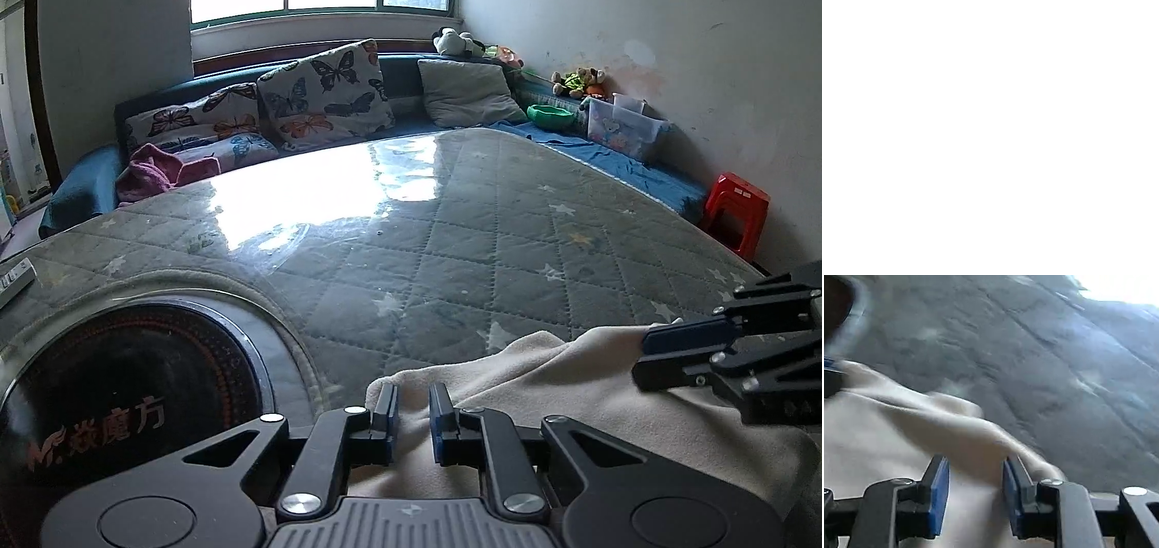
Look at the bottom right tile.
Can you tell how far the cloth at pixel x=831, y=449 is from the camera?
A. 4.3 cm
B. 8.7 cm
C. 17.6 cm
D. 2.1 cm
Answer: C
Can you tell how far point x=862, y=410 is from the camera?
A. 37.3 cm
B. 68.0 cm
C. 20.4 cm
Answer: C
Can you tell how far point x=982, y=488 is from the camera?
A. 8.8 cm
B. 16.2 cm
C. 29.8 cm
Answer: B
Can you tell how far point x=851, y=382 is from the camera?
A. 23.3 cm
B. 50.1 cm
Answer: A
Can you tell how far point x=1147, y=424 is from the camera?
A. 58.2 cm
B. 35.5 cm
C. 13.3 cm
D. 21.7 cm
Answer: D
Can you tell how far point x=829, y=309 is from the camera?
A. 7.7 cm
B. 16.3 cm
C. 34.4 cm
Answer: C
